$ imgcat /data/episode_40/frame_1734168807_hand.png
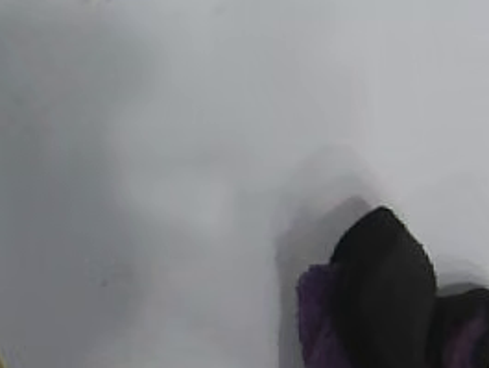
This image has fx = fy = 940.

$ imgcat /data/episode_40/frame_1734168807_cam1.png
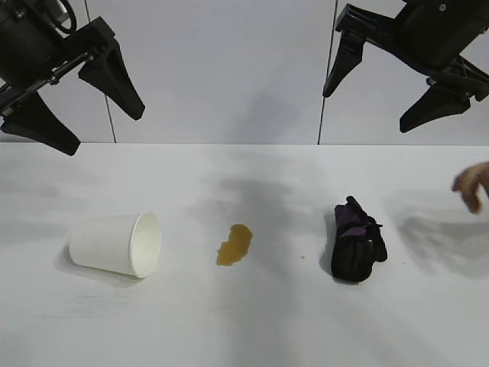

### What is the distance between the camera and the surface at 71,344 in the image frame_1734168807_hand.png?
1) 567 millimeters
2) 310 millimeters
2)

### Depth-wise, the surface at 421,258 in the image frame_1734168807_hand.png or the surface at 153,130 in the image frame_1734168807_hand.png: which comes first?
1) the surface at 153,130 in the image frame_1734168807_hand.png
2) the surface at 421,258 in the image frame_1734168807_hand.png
2)

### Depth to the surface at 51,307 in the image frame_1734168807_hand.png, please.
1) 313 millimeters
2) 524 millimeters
1)

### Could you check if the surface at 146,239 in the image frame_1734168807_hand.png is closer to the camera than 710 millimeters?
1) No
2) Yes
2)

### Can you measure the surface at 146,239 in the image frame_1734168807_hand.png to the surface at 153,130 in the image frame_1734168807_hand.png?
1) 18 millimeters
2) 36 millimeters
2)

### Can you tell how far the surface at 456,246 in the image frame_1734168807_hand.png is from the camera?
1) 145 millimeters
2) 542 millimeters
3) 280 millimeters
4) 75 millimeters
3)

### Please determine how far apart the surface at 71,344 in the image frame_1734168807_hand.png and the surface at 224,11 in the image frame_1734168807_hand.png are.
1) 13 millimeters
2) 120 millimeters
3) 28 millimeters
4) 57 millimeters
2)

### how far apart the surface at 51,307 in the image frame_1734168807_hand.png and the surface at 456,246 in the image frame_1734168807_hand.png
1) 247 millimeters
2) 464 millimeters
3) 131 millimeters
3)

